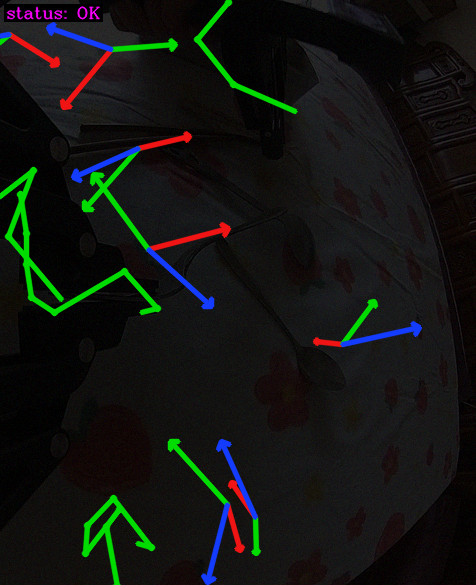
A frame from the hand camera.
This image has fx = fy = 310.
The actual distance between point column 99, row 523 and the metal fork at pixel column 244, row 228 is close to 21.1 centimeters.
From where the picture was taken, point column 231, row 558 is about 14.2 centimeters away.
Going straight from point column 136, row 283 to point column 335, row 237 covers 23.7 centimeters.
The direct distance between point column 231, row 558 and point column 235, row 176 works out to 27.9 centimeters.
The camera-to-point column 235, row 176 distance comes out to 23.3 centimeters.
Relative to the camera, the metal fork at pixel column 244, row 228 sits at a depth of 22.1 centimeters.
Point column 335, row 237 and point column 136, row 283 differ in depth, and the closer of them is point column 136, row 283.
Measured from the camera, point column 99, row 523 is 11.0 centimeters away.
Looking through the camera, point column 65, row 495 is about 10.6 centimeters away.
